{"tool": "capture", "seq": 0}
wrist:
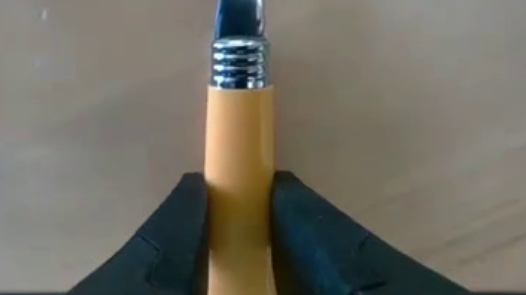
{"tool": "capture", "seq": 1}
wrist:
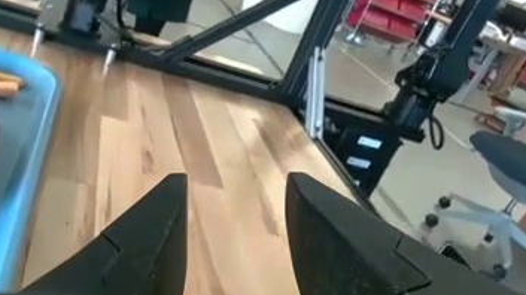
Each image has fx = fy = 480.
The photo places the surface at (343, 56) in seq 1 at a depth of 4850 millimeters.
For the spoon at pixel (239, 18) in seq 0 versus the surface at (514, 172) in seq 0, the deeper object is the surface at (514, 172) in seq 0.
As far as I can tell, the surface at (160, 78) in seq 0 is 102 millimeters from the camera.
